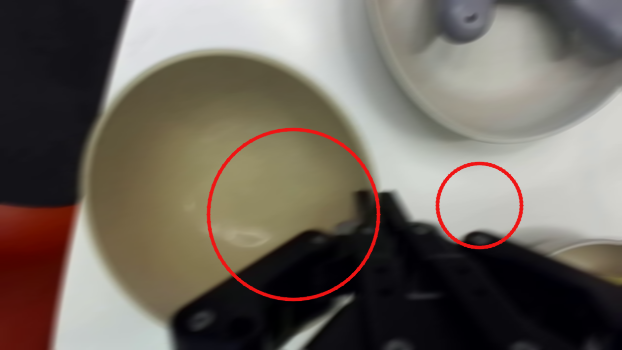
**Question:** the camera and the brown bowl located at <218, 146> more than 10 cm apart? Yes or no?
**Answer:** yes

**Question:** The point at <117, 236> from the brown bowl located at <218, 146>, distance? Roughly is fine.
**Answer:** 8 cm

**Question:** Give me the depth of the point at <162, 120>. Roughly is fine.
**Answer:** 20 cm

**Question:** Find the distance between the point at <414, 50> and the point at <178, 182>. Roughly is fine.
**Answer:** 19 cm

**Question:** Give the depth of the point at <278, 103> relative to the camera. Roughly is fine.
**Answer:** 20 cm

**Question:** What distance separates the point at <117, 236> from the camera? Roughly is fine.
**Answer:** 19 cm

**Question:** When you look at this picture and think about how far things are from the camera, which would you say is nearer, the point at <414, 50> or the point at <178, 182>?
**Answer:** the point at <178, 182>

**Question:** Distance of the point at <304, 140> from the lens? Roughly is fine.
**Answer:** 22 cm

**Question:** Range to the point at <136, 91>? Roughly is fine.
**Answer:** 17 cm

